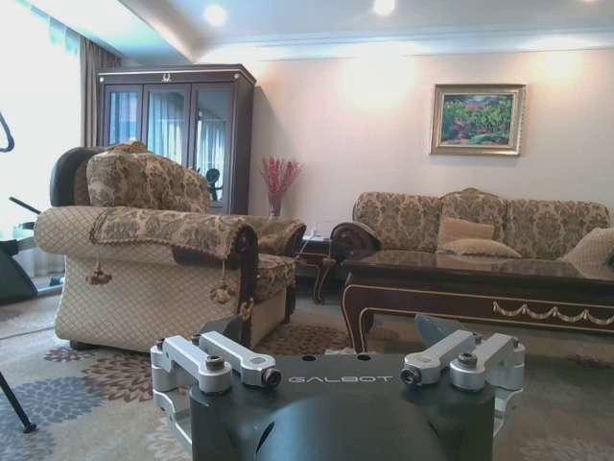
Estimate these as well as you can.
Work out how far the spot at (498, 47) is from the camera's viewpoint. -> 3.40 m
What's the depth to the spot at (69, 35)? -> 3.62 m
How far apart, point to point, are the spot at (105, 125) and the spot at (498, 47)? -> 3.86 m
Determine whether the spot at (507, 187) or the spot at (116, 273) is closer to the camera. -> the spot at (116, 273)
